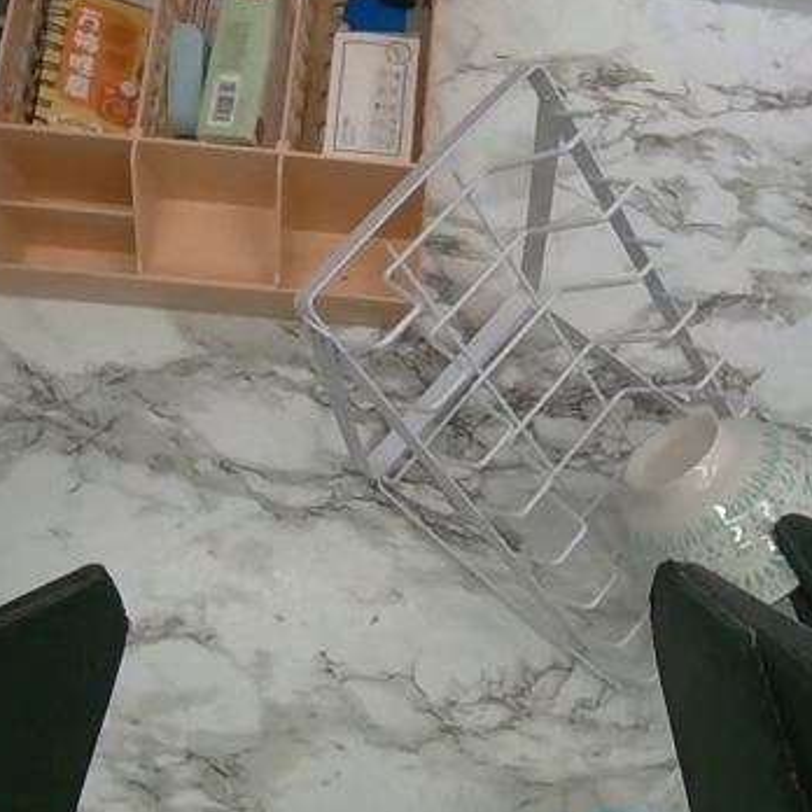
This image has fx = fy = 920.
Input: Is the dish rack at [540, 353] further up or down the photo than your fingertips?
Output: Up.
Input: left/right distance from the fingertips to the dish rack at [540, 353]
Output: Right: 0.080 m.
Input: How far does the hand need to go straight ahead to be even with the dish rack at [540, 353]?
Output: About 0.347 m.
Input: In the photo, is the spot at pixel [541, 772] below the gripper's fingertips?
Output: Yes.
